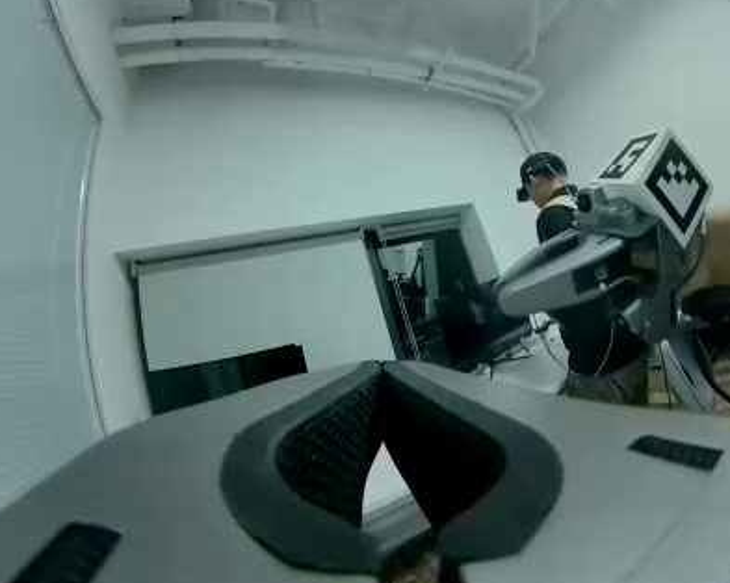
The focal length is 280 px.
**Question:** Of the two, the spot at (441, 71) and the spot at (199, 108), which is closest to the camera?
**Answer:** The spot at (199, 108)

**Question:** Guess how far the spot at (391, 54) is from the lens. Give it in metres.
**Answer:** About 1.41 m

**Question:** distance from camera to the spot at (264, 177) in metres?
**Answer:** About 1.38 m

**Question:** dist the spot at (439, 221) to the spot at (264, 177) in metres?
**Answer:** About 1.20 m

**Question:** At what distance from the camera does the spot at (439, 221) appear in metres?
**Answer:** About 1.89 m

**Question:** Please give distance of the spot at (411, 153) from the spot at (441, 71). Give it in metres.
**Answer:** About 0.74 m

**Question:** In this picture, how far from the camera is the spot at (411, 153) in metres?
**Answer:** About 1.72 m

